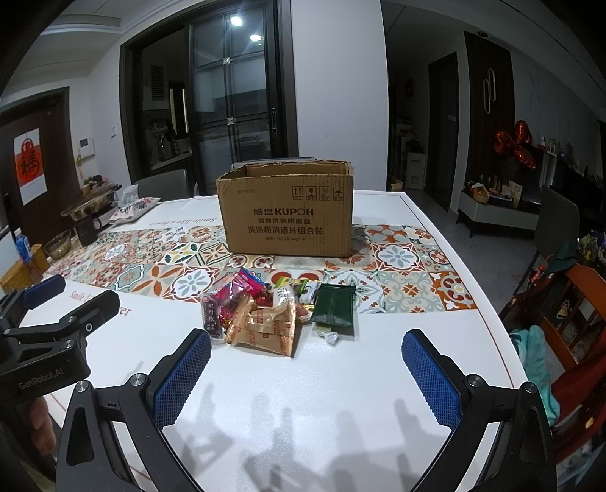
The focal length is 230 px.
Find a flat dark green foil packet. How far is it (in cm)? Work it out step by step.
Pixel: (335, 305)
Edge pixels: (314, 304), (353, 307)
Apparent size = √((353 - 314)² + (307 - 304)²) = 39 px
Real size ≈ 5.0 cm
Depth = focal length × real size / apparent size = 230 × 5.0 / 39 = 29.5 cm
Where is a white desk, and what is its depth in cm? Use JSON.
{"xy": [341, 397], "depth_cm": 20.6}
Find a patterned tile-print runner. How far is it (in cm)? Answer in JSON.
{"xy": [402, 261], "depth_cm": 40.2}
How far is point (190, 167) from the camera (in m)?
2.513
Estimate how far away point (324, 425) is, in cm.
18.2
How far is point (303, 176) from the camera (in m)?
0.341
